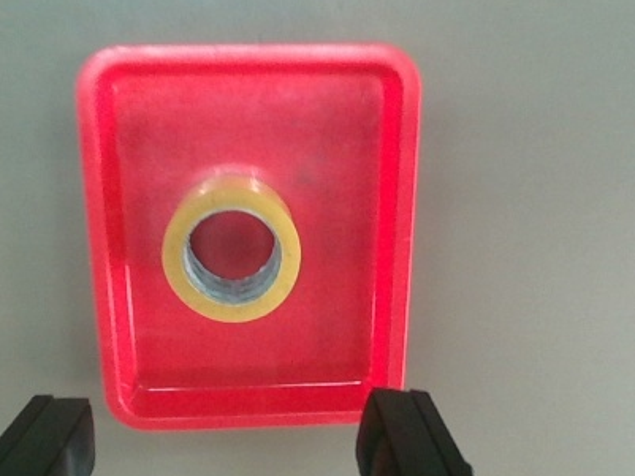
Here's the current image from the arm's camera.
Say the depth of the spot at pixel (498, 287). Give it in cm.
57.3 cm
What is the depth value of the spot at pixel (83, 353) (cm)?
54.5 cm
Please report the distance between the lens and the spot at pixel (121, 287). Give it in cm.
51.7 cm
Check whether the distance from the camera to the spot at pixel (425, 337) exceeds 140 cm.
Nope
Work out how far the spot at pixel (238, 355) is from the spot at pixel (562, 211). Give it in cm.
31.7 cm
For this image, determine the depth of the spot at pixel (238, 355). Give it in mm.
562 mm
